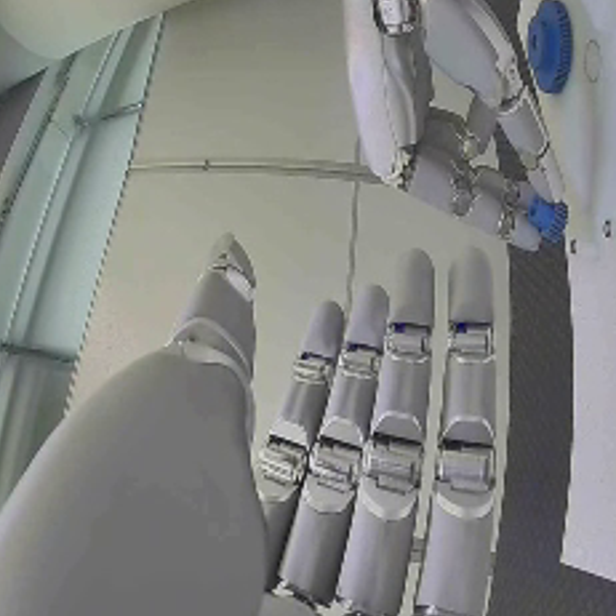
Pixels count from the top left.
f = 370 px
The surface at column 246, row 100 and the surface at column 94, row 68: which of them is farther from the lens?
the surface at column 94, row 68
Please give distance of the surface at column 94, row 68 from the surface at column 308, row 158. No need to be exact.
6 feet
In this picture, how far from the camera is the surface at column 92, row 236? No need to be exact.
5 feet
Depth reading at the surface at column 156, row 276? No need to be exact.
4 feet
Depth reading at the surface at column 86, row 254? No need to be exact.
5 feet
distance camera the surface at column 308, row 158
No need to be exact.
4 feet
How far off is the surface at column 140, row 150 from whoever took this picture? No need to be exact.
4 feet
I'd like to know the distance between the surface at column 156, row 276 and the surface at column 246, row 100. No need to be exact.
2 feet
